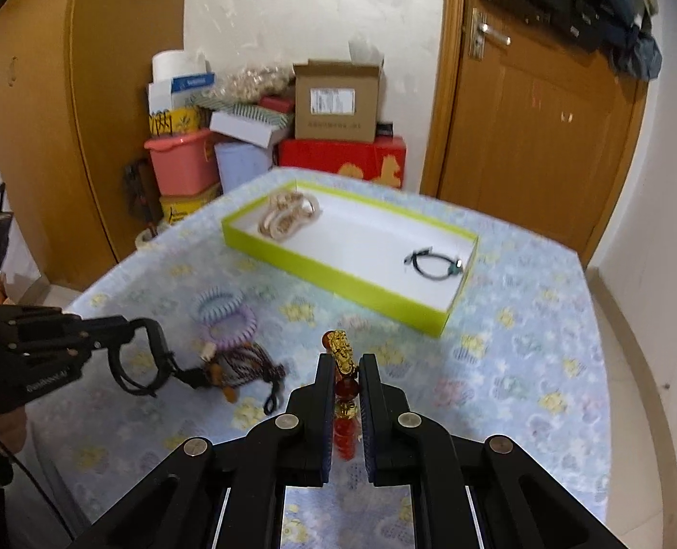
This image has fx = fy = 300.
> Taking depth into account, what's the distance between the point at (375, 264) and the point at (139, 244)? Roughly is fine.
861 millimeters
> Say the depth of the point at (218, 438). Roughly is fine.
173 millimeters
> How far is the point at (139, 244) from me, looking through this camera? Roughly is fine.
821 millimeters
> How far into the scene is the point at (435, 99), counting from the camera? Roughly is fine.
834 millimeters
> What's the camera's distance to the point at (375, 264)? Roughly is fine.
328 millimeters
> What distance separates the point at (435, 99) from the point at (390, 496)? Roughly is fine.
1046 millimeters
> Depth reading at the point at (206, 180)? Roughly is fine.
891 millimeters
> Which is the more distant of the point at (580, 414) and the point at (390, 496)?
the point at (580, 414)
